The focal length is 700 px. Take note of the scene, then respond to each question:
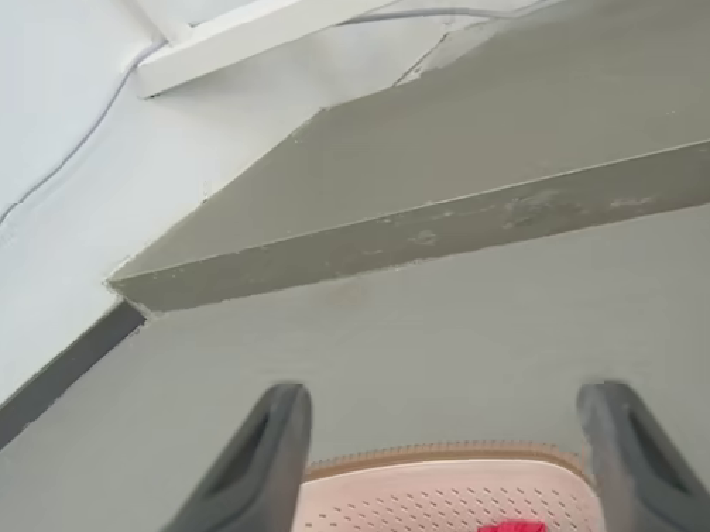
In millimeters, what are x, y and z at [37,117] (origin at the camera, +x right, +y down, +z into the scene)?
(-345, -160, 819)

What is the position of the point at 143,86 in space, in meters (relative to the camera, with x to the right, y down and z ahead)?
(-0.239, -0.202, 0.849)

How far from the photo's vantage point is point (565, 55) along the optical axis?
759 millimetres

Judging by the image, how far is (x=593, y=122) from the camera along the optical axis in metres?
0.661

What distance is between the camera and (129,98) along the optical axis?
0.853 metres

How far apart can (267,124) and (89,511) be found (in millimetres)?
517

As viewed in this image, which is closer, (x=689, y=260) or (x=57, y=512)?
(x=689, y=260)

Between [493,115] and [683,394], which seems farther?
[493,115]

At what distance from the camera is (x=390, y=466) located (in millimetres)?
456

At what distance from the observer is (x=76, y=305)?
936mm

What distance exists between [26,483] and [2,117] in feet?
1.416

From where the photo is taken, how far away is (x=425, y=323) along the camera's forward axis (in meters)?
0.694

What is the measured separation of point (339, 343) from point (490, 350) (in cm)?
18.2

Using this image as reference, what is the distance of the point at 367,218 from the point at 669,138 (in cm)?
30.5

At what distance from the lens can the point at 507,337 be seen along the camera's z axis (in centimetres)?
62.9

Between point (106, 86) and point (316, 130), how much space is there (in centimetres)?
25.1

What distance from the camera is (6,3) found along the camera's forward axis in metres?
0.763

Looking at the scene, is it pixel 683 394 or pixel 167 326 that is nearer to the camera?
pixel 683 394

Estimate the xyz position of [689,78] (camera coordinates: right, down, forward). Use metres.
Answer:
(0.308, -0.172, 0.632)

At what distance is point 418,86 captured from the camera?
87.8 centimetres

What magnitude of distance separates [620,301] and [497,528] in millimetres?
240
